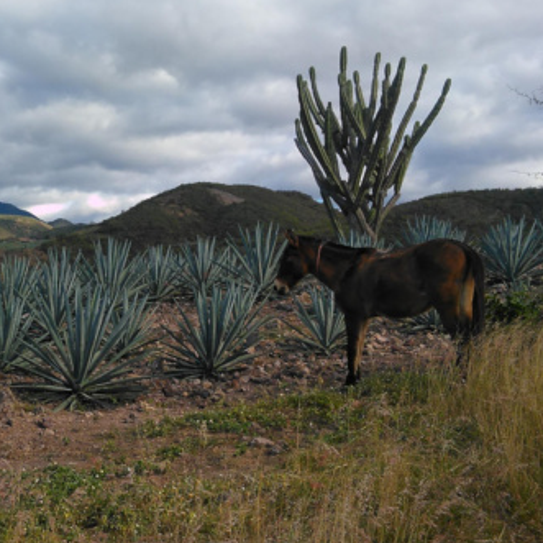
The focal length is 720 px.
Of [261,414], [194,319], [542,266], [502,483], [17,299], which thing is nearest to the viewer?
[502,483]

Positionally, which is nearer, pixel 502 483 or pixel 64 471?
pixel 502 483

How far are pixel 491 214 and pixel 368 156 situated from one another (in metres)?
11.1

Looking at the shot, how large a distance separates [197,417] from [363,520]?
2.82 metres

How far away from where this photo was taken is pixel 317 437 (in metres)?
5.34

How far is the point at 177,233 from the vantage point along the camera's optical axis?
946 inches

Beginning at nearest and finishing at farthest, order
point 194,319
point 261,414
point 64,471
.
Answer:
1. point 64,471
2. point 261,414
3. point 194,319

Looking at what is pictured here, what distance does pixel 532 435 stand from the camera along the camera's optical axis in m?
4.36

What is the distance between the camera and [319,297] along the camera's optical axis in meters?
8.98

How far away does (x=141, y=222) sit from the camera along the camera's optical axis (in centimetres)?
2464

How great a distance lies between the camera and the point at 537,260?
12.8m

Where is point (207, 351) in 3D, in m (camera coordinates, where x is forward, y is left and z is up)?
(7.94, 0.70, -0.88)

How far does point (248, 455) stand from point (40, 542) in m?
1.85

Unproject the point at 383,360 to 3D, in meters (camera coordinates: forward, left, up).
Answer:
(8.35, -1.30, -1.03)

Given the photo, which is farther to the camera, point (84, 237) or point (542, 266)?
point (84, 237)

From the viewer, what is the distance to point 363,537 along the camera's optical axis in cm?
316

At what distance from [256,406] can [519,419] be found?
8.31ft

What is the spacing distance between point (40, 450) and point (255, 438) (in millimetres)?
1679

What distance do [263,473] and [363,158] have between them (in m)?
10.7

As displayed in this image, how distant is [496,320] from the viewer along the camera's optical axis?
27.8ft

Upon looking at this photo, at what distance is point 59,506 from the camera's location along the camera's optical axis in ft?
13.2

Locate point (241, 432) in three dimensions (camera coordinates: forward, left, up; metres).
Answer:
(5.70, 0.23, -1.27)
